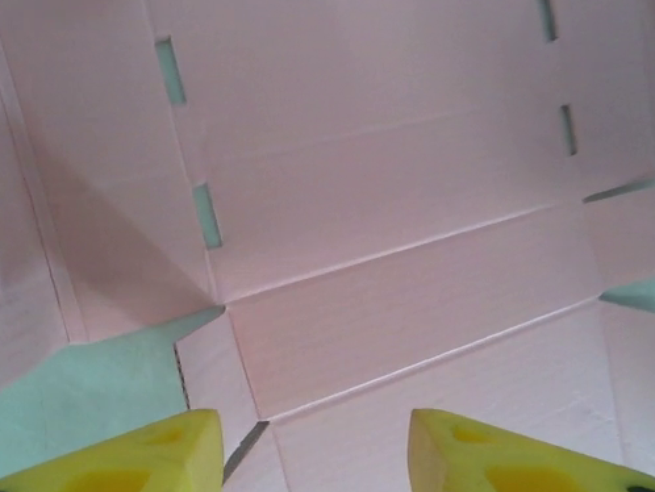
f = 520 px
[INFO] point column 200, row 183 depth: 15.9cm
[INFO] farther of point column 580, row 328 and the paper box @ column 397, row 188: point column 580, row 328
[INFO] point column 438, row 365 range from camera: 18.9cm
